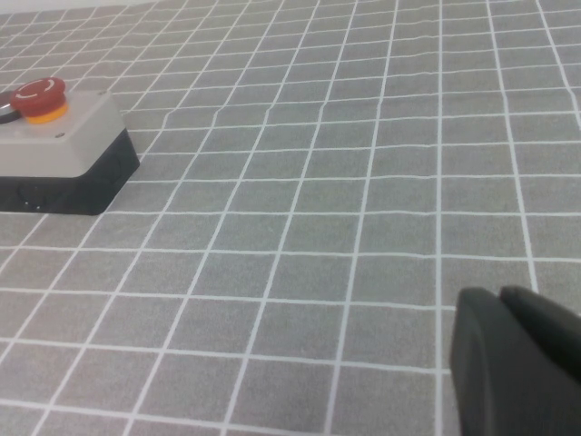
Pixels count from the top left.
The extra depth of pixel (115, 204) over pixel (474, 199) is 7.0 cm.
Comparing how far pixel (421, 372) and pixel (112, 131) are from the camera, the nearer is pixel (421, 372).
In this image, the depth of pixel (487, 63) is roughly 46.1 cm.
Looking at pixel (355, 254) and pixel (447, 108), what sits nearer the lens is pixel (355, 254).
